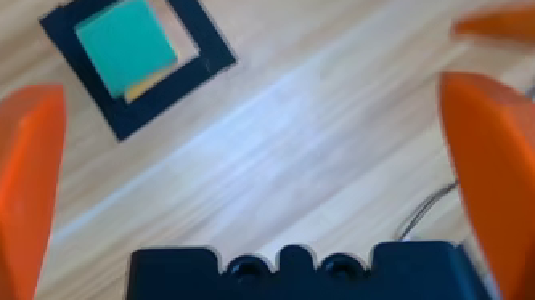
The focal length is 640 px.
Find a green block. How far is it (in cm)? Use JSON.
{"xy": [126, 42], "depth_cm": 43.2}
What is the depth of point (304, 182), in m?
0.456
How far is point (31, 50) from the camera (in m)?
0.441
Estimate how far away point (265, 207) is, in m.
0.453
